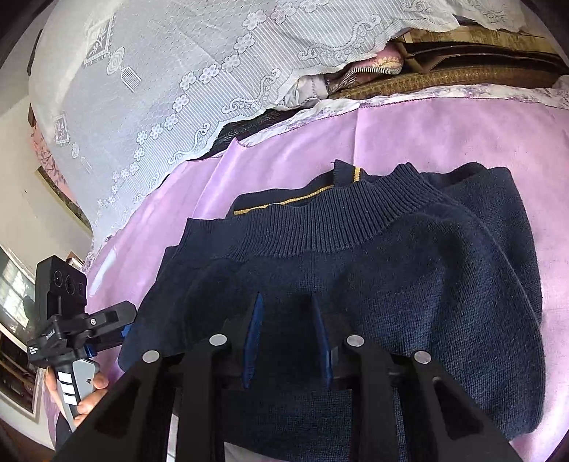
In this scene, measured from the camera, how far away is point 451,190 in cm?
12.4

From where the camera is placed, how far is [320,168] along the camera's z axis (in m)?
0.238

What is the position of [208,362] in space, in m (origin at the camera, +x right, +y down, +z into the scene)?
(-0.026, 0.044, 0.063)

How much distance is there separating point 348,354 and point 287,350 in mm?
56

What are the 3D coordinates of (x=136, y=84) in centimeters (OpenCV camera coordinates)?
(-39.6, -40.0, 40.7)

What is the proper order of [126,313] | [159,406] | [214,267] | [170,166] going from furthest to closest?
1. [170,166]
2. [214,267]
3. [126,313]
4. [159,406]

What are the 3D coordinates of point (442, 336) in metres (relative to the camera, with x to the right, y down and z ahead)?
(0.070, 0.046, 0.074)

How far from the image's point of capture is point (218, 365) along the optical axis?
2.64 inches

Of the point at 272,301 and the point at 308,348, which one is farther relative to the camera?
the point at 272,301

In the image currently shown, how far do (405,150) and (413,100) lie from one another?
0.298 ft

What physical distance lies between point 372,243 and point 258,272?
0.081 m

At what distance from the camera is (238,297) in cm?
15.3

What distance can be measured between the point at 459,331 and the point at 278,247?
0.133 metres

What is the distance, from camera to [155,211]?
43.7 cm

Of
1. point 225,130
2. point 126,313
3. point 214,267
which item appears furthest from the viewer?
point 225,130

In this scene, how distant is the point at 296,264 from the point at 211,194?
233 mm

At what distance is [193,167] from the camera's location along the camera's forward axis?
0.481m

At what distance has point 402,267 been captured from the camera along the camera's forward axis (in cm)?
10.8

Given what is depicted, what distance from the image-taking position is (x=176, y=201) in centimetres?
41.9

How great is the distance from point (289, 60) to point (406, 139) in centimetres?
30.7

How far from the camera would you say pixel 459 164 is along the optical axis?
0.469 feet

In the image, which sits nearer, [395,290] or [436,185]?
[395,290]

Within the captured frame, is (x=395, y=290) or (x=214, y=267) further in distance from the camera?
(x=214, y=267)
